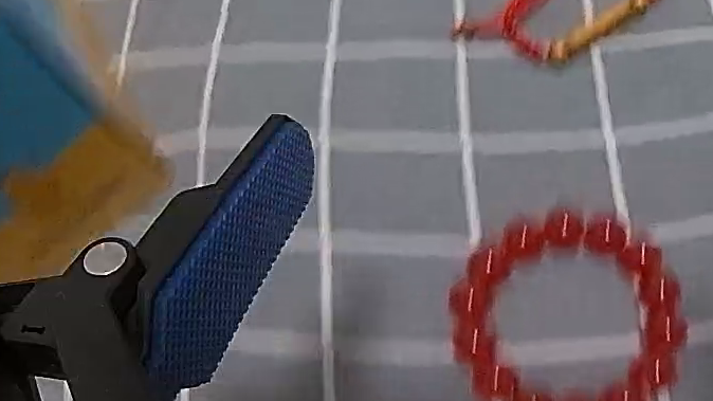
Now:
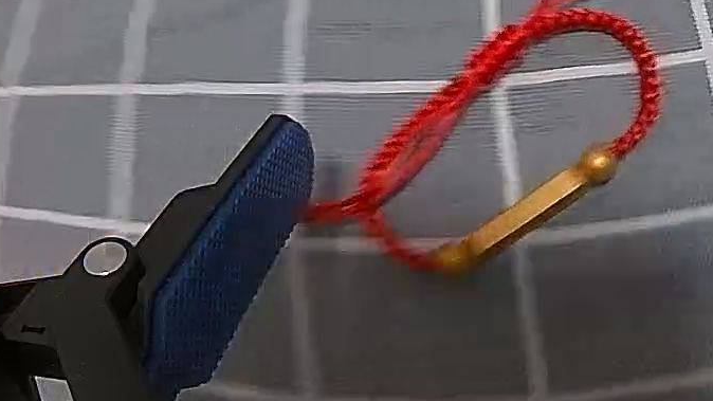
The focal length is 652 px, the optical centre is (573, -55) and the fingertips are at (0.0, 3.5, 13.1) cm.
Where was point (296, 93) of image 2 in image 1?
out of view
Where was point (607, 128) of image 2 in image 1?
out of view
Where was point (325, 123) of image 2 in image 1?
out of view
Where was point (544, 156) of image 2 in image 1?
[607, 0]
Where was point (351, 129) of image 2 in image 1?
out of view
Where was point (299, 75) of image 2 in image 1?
out of view
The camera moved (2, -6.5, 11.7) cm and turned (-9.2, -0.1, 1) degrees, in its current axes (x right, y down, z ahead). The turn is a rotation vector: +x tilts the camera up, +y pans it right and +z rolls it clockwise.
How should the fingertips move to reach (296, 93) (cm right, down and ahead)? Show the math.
In image 1: out of view, so can't triangulate
Estimated depth: about 14.3 cm
Right of the camera: about -6.6 cm
Down from the camera: about 3.5 cm
Offset = (right, down, depth) - fingertips = (-6.6, 3.5, 14.3) - (0.0, 3.5, 13.1) = (-6.6, 0.0, 1.2) cm
Is that point where the fingertips would close? no
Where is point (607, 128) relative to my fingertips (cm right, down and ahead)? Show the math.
In image 1: out of view, so can't triangulate
Estimated depth: about 14.2 cm
Right of the camera = (x - centre x) * depth / focal length = (607 - 573) * 14.2 / 652 = 0.7 cm
Down from the camera = (y - centre y) * depth / focal length = (128 - (-55)) * 14.2 / 652 = 4.0 cm
Offset = (right, down, depth) - fingertips = (0.7, 4.0, 14.2) - (0.0, 3.5, 13.1) = (0.7, 0.5, 1.1) cm
Is that point where the fingertips would close? maybe
